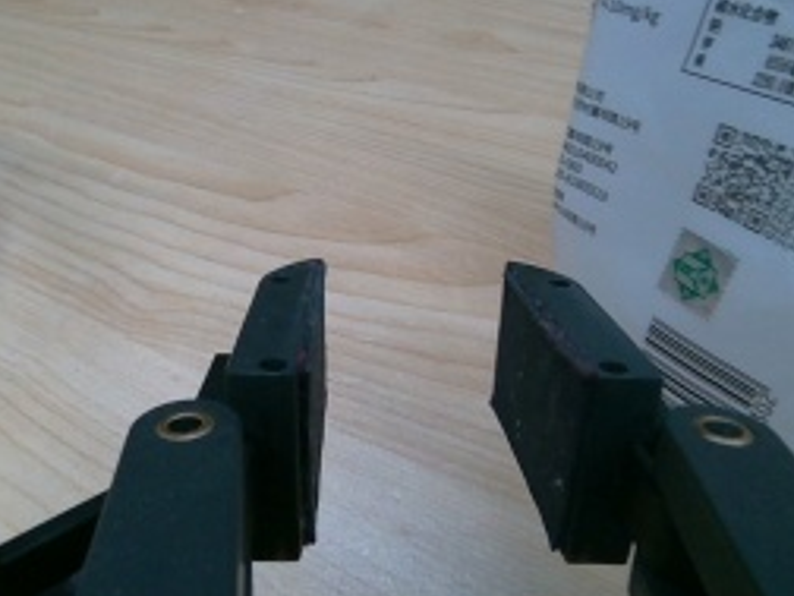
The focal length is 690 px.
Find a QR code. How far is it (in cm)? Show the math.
Position in the image: (764, 184)
Opposite edges: (749, 230), (781, 147)
Span in pixels = sqrt((781 - 749)^2 + (230 - 147)^2) = 89 px
Actual span: about 1.4 cm
Distance from the camera = focal length * actual span / span in pixels = 690 * 1.4 / 89 = 10.9 cm
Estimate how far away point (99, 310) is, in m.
0.197
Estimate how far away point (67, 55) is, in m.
0.324
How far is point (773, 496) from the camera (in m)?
0.060
